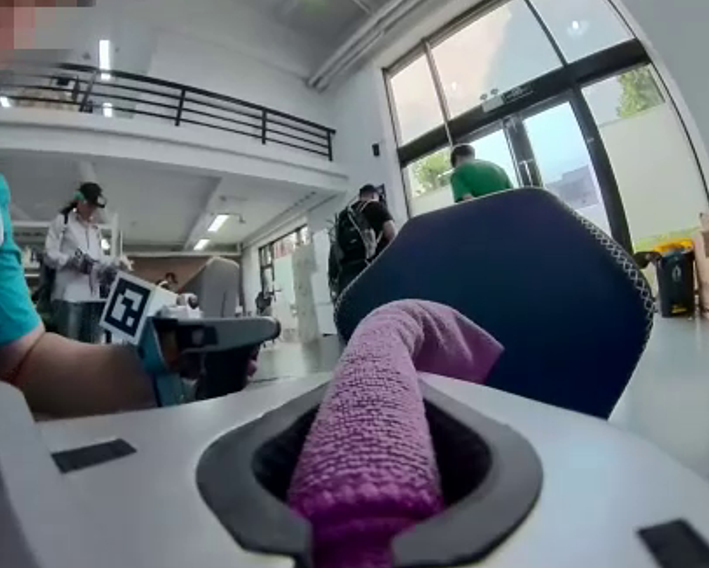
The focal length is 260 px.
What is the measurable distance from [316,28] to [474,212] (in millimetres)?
5798

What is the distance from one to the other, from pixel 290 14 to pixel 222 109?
2.498 m

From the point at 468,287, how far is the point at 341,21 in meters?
5.819

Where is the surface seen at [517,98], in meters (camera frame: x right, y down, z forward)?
(1.878, -2.092, 2.223)

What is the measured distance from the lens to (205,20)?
2.659m

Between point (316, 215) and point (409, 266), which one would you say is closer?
point (409, 266)

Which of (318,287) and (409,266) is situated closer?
(409,266)

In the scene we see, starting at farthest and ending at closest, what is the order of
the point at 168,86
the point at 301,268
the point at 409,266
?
the point at 301,268
the point at 168,86
the point at 409,266

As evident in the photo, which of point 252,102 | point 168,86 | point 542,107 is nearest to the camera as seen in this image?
point 542,107

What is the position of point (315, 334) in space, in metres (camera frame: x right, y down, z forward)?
(-0.649, 0.841, 4.379)

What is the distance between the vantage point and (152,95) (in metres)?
2.455

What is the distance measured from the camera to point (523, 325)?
0.281 meters

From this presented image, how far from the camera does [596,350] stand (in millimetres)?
215

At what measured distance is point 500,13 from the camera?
6.778 feet

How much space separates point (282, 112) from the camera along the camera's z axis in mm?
3687

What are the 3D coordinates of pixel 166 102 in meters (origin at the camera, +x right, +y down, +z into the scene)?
(-2.555, -2.262, 2.589)

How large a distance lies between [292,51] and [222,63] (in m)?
1.464

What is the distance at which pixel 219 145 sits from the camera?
9.432ft

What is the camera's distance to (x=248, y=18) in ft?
10.162

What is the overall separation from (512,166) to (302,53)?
4.417m

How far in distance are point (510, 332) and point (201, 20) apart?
5.452 m

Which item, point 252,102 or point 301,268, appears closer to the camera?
point 252,102

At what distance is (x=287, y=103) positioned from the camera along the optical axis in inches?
149.65
